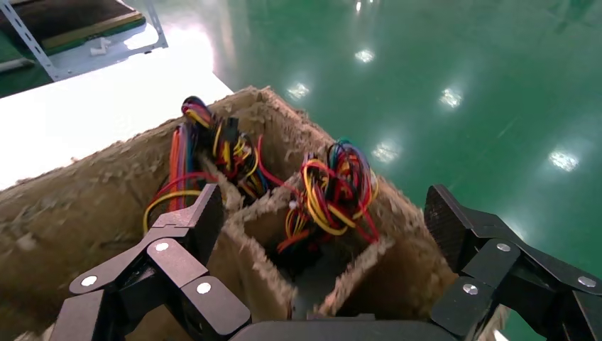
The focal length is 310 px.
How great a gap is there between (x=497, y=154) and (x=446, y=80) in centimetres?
58.6

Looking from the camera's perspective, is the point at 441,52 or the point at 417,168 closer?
the point at 417,168

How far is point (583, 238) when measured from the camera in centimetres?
114.3

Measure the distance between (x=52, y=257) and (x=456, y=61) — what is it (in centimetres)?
215.3

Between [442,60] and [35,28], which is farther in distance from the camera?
[442,60]

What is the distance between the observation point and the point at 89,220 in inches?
10.04

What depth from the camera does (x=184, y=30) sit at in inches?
89.48

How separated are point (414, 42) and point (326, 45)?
1.923 ft

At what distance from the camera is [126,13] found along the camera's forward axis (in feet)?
4.62

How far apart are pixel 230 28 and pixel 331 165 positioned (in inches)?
92.44

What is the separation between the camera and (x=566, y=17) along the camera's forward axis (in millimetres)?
2248

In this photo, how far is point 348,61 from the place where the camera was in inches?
76.11

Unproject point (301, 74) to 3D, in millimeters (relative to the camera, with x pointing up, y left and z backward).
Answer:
(594, 11, -1855)

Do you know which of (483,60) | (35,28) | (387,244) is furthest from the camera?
(483,60)

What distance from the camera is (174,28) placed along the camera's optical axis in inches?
90.65

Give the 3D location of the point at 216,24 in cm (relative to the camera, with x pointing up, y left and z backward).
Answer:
(111.6, 64.4, -230.0)

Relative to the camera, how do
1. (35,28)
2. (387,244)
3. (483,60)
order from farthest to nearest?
(483,60) → (35,28) → (387,244)

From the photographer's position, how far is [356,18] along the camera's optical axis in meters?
2.28

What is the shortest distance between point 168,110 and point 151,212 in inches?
19.91

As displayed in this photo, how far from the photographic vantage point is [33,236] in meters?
0.23

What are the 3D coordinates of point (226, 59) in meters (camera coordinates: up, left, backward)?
(0.743, 0.494, -2.000)

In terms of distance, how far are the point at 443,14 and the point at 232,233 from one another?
8.685 ft

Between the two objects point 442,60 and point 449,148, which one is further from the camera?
point 442,60
